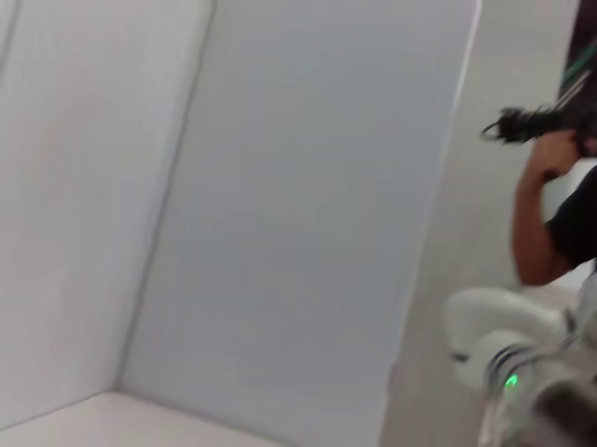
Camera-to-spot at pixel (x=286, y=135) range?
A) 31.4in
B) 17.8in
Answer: A
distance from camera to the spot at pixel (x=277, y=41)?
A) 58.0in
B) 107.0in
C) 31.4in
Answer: C
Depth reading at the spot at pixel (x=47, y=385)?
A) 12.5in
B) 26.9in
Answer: B
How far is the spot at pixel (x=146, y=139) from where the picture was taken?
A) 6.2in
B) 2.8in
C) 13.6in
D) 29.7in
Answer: D
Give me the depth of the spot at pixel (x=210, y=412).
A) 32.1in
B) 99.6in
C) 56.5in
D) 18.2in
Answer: A
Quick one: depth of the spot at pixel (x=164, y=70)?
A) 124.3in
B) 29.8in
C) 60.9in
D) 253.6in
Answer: B
